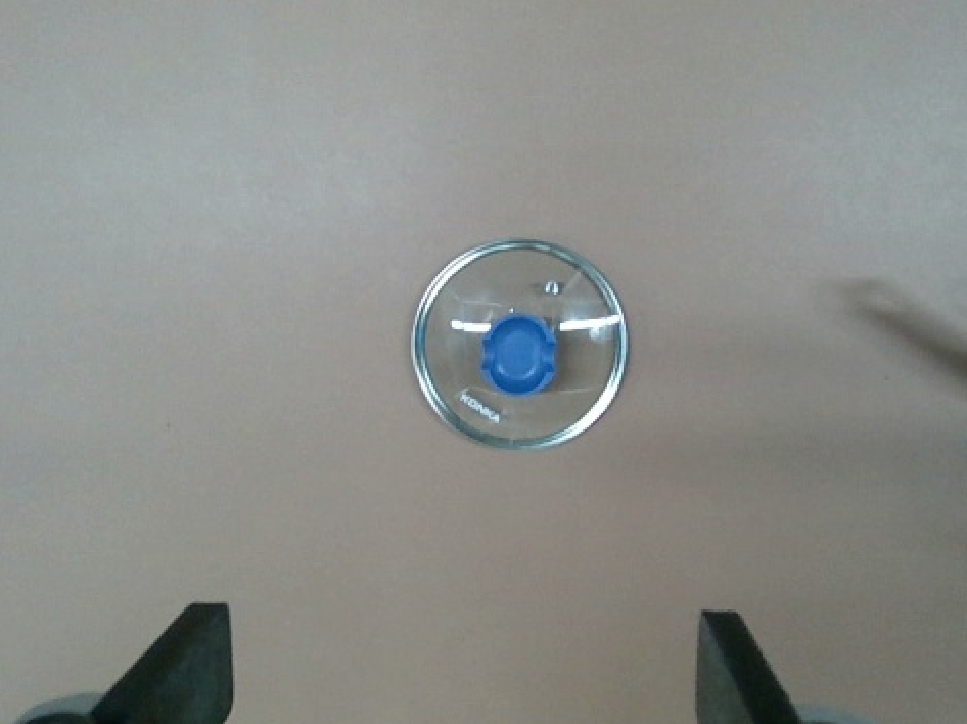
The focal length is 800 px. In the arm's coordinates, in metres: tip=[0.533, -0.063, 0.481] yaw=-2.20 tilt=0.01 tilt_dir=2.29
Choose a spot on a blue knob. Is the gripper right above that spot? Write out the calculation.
Blue knob: pixel (520, 342)
Going straight down, the gripper lands at: (504, 382)
Gap right in the picture ≈ 0.013 m
Gap up in the picture ≈ 0.029 m
Picture right, in the arm's axes = (cos(yaw), sin(yaw)) = (cos(-2.20), sin(-2.20)) = (-0.589, -0.808)
Picture up, in the arm's axes = (-sin(yaw), cos(yaw)) = (0.808, -0.589)
Move = gap right · picture right + gap up · picture up = 0.013 · (-0.589, -0.808) + 0.029 · (0.808, -0.589) = (0.016, -0.028) m
New position = tip + move = (0.533, -0.063) + (0.016, -0.028) = (0.549, -0.091) m
Distance to move = √(0.016² + (-0.028)²) = 0.032 m
Lined up (within 0.02 m)? 0.032 ≥ 0.02, so no
